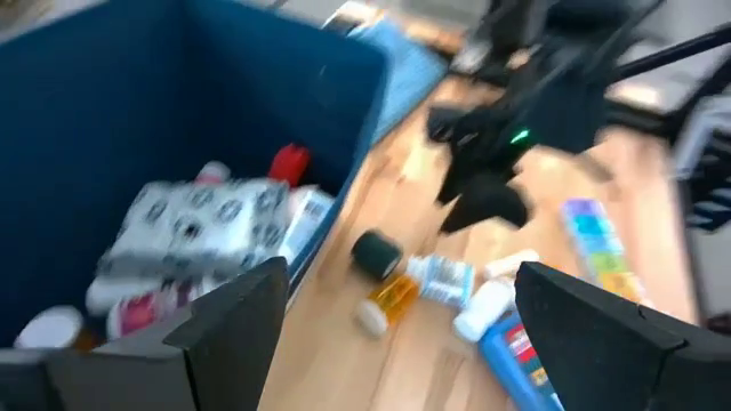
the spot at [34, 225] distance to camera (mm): 342
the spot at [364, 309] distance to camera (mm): 432
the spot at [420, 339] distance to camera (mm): 450
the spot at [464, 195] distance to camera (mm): 385
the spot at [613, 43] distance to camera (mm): 303
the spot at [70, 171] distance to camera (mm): 359
